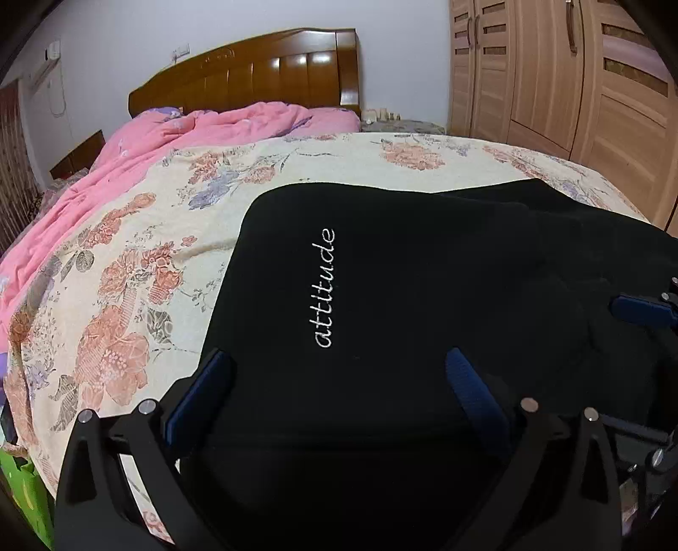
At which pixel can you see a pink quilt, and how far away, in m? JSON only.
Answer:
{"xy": [170, 144], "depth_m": 0.817}

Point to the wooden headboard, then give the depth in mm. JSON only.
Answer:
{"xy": [254, 72], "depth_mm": 1194}

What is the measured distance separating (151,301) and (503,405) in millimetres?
236

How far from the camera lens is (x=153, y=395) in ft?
0.40

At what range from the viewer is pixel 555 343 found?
3.70 inches

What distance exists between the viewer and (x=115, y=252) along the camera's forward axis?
9.08 inches

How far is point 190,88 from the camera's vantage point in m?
1.22

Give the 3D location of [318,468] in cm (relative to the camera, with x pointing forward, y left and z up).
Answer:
(8.1, 0.8, -7.3)

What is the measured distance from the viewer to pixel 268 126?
2.941ft

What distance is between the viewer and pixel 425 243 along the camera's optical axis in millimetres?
141

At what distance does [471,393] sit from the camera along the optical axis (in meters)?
0.08

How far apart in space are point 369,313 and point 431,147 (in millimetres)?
353

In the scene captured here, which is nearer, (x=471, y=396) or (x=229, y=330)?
(x=471, y=396)

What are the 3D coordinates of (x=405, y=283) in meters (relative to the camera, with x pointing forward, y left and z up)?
(0.131, -0.034, -0.002)

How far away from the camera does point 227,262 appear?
7.94 inches

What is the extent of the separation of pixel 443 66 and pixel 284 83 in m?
1.03

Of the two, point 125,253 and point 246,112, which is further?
point 246,112

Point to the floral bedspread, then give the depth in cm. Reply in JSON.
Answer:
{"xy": [140, 263], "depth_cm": 21.0}

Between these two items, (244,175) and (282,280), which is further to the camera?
(244,175)

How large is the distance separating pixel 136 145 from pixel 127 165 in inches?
9.33
